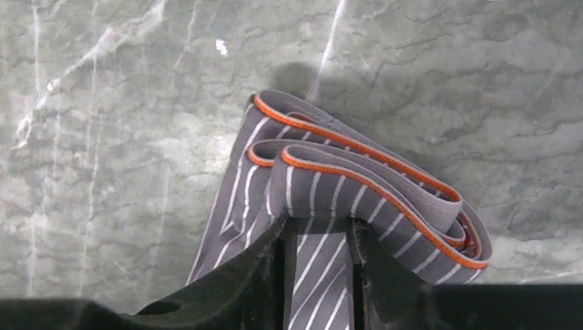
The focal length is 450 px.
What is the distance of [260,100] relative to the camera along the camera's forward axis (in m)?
0.145

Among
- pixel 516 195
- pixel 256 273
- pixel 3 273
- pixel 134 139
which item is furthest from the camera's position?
pixel 3 273

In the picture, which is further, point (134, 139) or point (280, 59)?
point (134, 139)

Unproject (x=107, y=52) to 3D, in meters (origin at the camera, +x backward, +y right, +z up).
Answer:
(-0.168, -0.066, 0.040)

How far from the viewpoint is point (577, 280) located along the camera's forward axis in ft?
0.455

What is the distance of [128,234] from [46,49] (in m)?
0.082

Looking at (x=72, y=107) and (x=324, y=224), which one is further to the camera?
(x=72, y=107)

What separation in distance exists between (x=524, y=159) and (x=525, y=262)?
39 millimetres

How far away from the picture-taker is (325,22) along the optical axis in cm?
13.4

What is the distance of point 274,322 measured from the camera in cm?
11.6

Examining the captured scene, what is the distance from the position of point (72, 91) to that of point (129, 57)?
3.3cm

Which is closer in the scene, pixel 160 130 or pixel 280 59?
pixel 280 59

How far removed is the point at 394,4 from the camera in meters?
0.125

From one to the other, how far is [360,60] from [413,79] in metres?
0.017

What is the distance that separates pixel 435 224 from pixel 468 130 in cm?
3.1

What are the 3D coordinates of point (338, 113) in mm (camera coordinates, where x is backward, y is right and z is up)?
(-145, 16, 17)

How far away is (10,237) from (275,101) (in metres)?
0.172

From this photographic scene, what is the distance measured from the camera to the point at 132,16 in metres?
0.158

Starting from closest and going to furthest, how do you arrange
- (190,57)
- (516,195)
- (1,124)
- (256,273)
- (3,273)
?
(256,273) → (516,195) → (190,57) → (1,124) → (3,273)

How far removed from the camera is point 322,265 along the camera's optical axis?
157mm

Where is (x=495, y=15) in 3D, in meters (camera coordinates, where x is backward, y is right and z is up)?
(-0.117, 0.056, 0.041)

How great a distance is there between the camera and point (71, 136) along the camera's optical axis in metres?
0.192

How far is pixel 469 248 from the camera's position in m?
0.137
